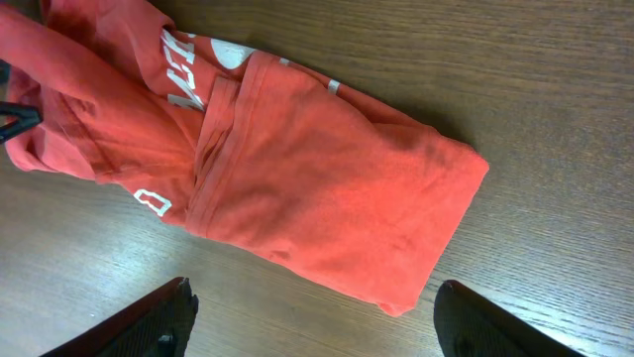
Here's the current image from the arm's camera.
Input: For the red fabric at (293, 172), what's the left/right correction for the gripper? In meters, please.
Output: left 0.016 m
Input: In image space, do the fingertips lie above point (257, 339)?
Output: yes
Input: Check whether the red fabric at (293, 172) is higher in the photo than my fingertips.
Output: yes
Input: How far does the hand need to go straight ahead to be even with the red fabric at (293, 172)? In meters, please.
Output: 0.149 m
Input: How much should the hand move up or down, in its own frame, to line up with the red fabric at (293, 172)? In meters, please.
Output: down 0.025 m
